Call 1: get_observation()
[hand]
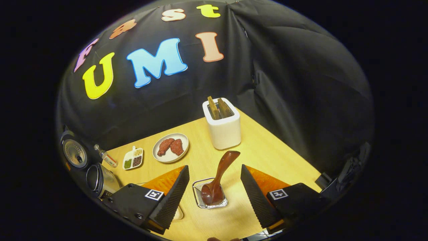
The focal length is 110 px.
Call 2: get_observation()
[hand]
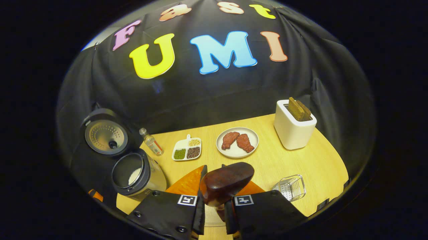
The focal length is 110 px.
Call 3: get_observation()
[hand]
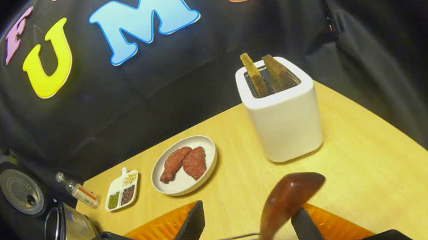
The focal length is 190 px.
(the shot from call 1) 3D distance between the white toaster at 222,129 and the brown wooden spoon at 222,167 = 18.2 centimetres.
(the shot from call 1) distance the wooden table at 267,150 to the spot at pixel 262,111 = 53.4 centimetres.
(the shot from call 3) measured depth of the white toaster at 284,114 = 26.1 centimetres.
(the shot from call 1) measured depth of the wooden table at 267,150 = 39.1 centimetres.
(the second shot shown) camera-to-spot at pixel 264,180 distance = 30.7 centimetres.
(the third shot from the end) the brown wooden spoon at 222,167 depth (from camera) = 21.6 centimetres.
